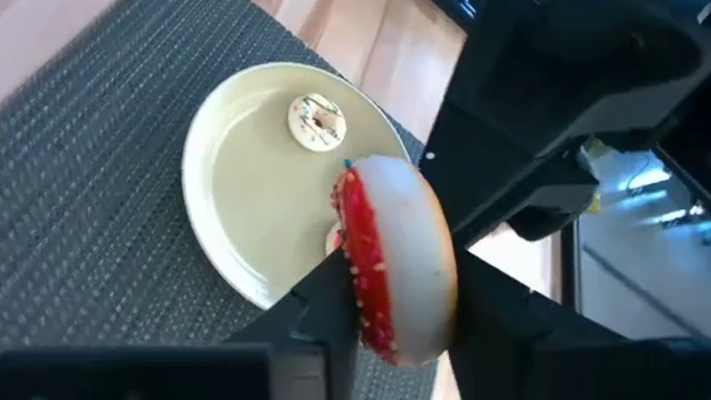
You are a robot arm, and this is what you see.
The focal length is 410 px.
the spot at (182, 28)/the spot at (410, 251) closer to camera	The spot at (410, 251)
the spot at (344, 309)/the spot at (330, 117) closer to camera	The spot at (344, 309)
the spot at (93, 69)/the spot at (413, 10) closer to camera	The spot at (93, 69)
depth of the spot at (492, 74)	11.0 cm
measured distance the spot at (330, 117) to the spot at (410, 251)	26.3 cm
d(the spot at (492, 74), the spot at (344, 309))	7.5 cm
